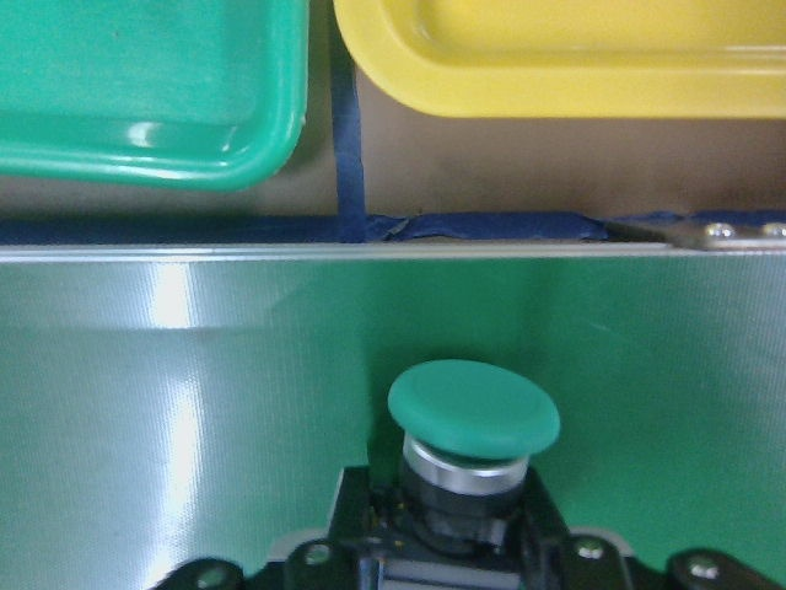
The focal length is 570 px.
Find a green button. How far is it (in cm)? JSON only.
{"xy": [468, 408], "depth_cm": 13.0}
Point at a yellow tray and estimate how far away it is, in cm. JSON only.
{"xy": [455, 58], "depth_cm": 18.2}
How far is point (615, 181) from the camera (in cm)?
20.4
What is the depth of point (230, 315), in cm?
15.0
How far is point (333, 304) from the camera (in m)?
0.148
